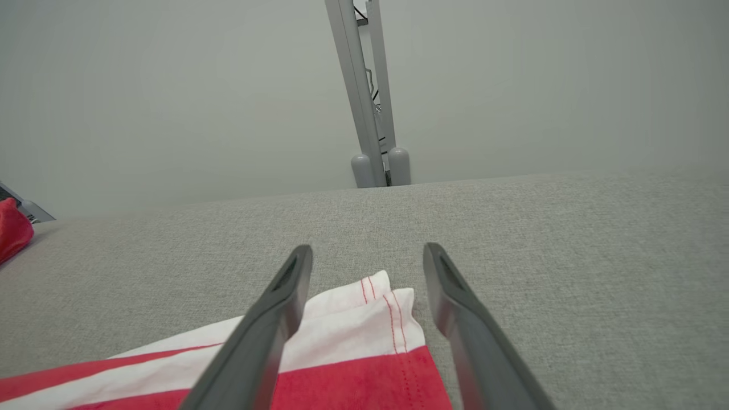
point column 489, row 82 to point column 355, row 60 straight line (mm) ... 206
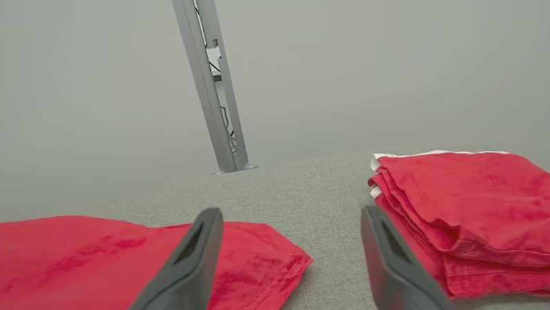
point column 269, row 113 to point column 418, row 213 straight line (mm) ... 502
